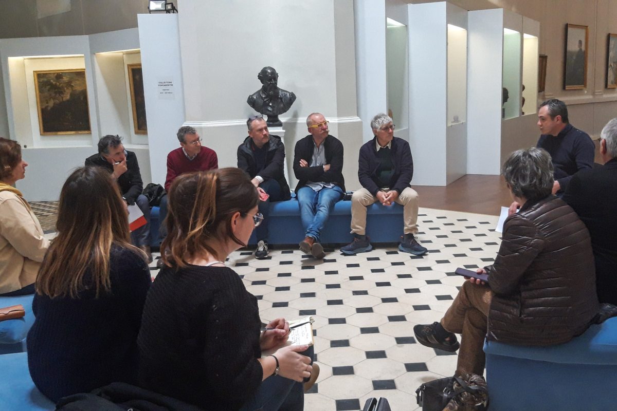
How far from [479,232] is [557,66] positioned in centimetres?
1163

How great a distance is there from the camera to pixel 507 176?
287 centimetres

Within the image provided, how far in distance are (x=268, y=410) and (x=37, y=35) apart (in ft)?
36.1

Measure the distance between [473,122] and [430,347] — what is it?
8824 millimetres

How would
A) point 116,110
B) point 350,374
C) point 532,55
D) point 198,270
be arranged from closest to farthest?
point 198,270 < point 350,374 < point 116,110 < point 532,55

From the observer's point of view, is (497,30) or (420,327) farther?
(497,30)

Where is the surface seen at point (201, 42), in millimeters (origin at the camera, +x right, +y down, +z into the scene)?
(-1632, -2477, 8805)

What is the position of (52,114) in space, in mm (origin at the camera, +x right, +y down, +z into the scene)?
(-4782, -1706, 10812)

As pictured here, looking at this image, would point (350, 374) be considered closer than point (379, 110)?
Yes

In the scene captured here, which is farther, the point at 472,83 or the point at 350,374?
the point at 472,83

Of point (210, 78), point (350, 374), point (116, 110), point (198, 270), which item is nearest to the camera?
point (198, 270)

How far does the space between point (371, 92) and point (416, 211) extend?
3849 mm

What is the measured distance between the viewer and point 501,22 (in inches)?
445

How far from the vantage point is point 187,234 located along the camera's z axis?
1.98m

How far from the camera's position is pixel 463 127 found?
38.2 feet

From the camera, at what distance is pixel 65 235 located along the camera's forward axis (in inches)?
86.3

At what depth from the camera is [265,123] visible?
262 inches

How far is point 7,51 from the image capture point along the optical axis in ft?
33.9

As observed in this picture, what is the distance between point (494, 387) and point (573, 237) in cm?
89

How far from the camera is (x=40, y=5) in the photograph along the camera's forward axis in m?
10.9

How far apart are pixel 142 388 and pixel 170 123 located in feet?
25.5

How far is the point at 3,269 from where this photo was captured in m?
3.63

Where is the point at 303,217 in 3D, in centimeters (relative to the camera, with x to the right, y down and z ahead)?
(-5, 13, 640)
